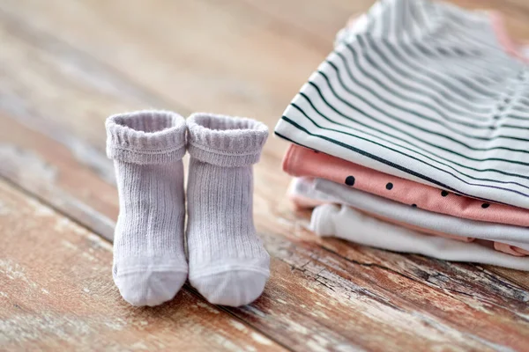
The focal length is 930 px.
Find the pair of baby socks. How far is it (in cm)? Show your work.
Position in the image: (206, 204)
Endpoints: (173, 113), (210, 301)
Span in the image = √((210 − 173)² + (301 − 113)²) = 192 px
Physical span ≈ 10.1 cm
Distance = focal length × physical span ÷ span in the image = 930 × 10.1 ÷ 192 = 48.9 cm
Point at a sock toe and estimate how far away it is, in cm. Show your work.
Position in the image: (231, 287)
Endpoints: (195, 288), (264, 285)
Span in the image = √((264 − 195)² + (288 − 285)²) = 69 px
Physical span ≈ 3.5 cm
Distance = focal length × physical span ÷ span in the image = 930 × 3.5 ÷ 69 = 47.2 cm
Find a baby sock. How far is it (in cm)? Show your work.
Position in the image: (148, 204)
Endpoints: (146, 111), (150, 304)
Span in the image = √((150 − 146)² + (304 − 111)²) = 193 px
Physical span ≈ 10.1 cm
Distance = focal length × physical span ÷ span in the image = 930 × 10.1 ÷ 193 = 48.7 cm
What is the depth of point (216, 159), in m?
0.490
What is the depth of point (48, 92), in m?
0.681
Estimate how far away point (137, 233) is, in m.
0.484
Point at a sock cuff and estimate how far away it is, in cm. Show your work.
Position in the image: (225, 139)
Endpoints: (188, 135), (264, 144)
Span in the image = √((264 − 188)² + (144 − 135)²) = 77 px
Physical span ≈ 4.0 cm
Distance = focal length × physical span ÷ span in the image = 930 × 4.0 ÷ 77 = 48.3 cm
